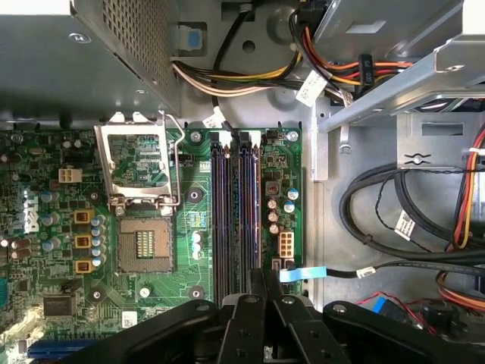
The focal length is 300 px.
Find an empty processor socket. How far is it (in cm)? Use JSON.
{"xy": [142, 245], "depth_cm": 22.4}
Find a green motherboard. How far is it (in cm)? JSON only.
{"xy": [190, 219], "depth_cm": 22.5}
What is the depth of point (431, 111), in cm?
18.4
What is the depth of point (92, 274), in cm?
22.5
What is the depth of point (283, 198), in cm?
22.5
